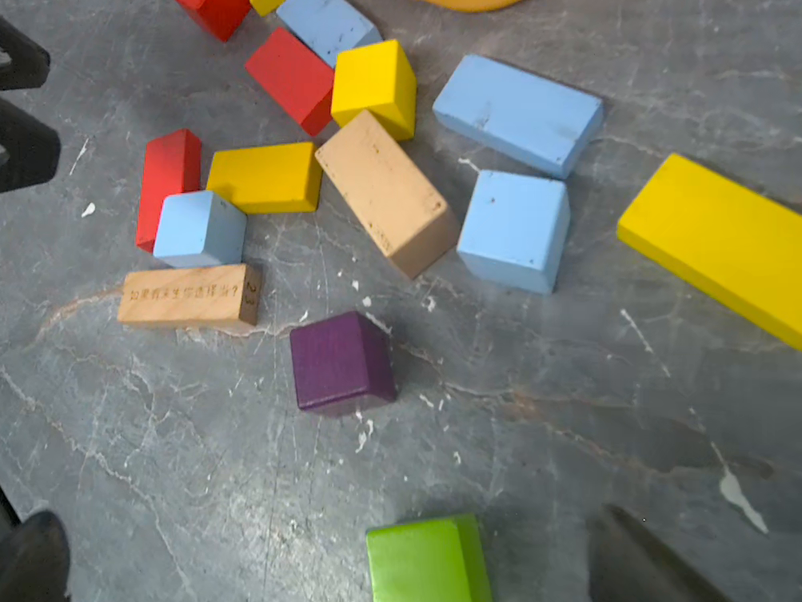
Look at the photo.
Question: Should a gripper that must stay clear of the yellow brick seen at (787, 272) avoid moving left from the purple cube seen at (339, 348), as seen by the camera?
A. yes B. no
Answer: B

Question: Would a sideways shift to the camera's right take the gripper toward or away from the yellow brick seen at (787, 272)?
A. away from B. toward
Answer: B

